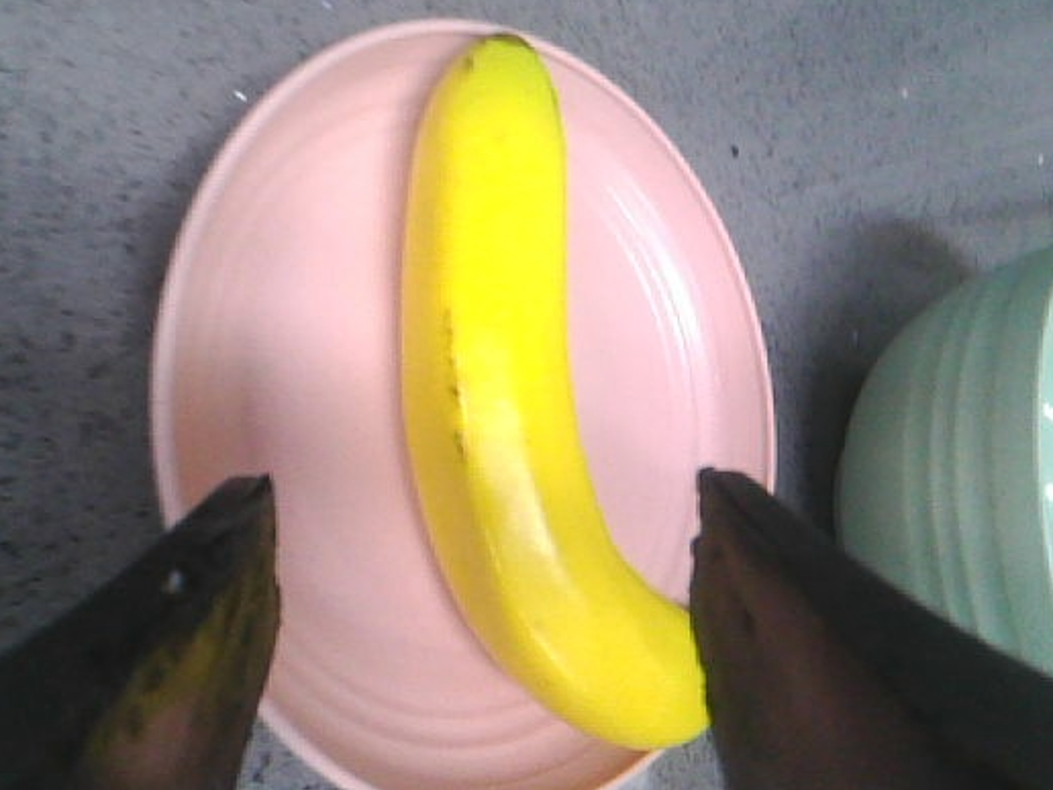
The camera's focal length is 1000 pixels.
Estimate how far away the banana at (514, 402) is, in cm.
24.3
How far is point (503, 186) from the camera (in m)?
0.24
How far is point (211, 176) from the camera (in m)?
0.20
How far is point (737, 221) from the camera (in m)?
0.36
